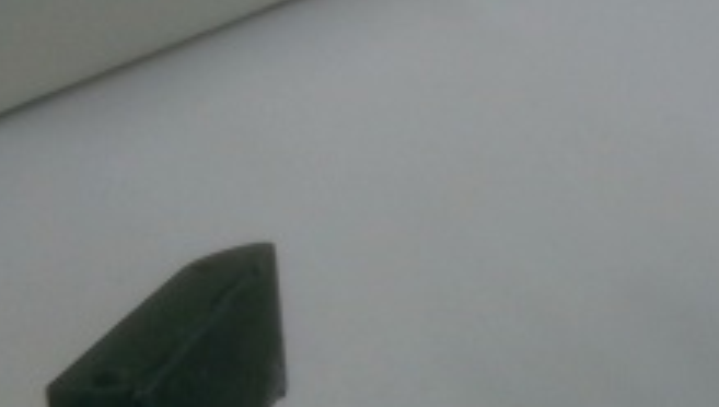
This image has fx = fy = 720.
- distance from camera to point (238, 103)?
A. 65.7 cm
B. 22.6 cm
C. 46.1 cm
D. 32.3 cm
- D
- Identify whichever of point (408, 405) and point (451, 221) lies farther from the camera.
A. point (408, 405)
B. point (451, 221)
- B
- Determine the distance from point (451, 221) to point (398, 70).
A. 3.3 cm
B. 9.5 cm
C. 5.6 cm
- B
